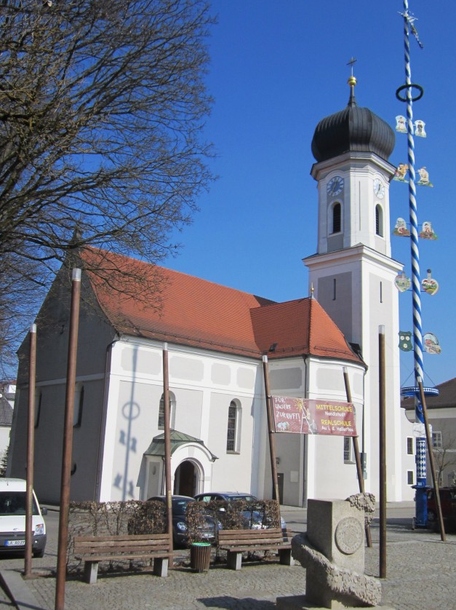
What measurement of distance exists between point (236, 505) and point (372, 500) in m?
5.12

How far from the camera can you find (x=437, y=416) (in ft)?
163

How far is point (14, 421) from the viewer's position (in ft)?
116

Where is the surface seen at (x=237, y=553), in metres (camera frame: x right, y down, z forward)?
(0.19, 4.98, 12.99)

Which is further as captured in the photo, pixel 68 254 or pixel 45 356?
pixel 45 356

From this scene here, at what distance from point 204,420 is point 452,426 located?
26265 mm

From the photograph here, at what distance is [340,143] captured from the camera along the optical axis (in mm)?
38621

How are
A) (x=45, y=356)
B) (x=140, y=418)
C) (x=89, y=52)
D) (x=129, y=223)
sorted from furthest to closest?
(x=45, y=356), (x=140, y=418), (x=129, y=223), (x=89, y=52)

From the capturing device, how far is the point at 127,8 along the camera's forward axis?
11016mm

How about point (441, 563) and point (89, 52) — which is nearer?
point (89, 52)

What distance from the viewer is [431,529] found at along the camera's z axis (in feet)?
73.3

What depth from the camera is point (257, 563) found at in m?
14.0

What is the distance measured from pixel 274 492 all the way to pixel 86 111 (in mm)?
9588

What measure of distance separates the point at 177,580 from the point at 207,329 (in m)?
21.3

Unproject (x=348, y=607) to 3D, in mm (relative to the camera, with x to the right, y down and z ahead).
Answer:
(1615, 4041, 8636)

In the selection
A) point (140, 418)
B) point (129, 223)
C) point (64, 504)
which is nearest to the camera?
point (64, 504)

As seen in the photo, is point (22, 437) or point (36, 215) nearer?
point (36, 215)

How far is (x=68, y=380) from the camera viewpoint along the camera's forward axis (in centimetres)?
942

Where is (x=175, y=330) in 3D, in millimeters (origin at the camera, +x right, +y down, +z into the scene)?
(-2484, 1192, 30698)

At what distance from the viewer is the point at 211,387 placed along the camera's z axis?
3090 centimetres

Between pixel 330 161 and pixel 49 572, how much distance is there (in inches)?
1246

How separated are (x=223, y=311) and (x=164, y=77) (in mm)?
23732

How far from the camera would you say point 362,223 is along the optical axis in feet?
124
